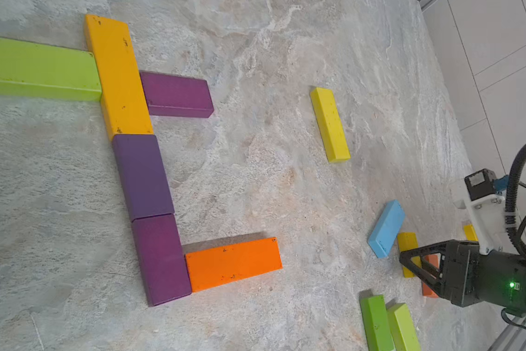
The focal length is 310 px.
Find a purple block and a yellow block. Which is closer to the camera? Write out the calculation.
Purple block: pixel (176, 95), depth ≈ 25.9 cm
Yellow block: pixel (127, 118), depth ≈ 22.8 cm
Compare the depths: 22.8 < 25.9
Closer to the camera: yellow block
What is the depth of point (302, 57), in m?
0.397
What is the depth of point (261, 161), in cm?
31.6
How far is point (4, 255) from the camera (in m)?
0.180
